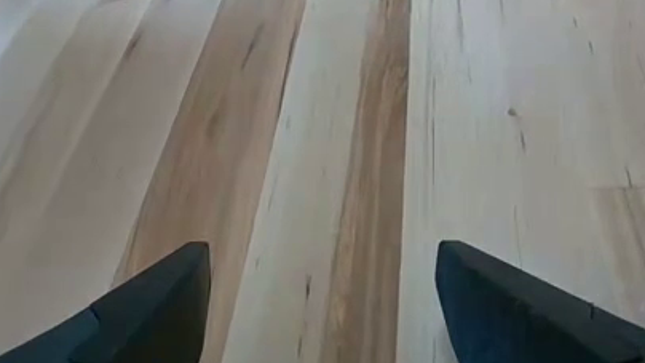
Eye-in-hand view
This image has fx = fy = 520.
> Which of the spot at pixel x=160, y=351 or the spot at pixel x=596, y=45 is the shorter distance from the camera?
the spot at pixel x=160, y=351
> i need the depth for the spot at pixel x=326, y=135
169 mm
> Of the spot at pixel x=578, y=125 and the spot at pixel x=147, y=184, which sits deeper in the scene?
the spot at pixel x=147, y=184
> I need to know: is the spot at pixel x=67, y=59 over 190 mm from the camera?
yep
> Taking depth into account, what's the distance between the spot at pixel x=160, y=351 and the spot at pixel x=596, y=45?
153 mm
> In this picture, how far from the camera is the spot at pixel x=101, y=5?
271 mm
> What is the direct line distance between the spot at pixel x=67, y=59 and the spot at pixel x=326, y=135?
156 mm
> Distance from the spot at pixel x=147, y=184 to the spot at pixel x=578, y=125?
136 mm
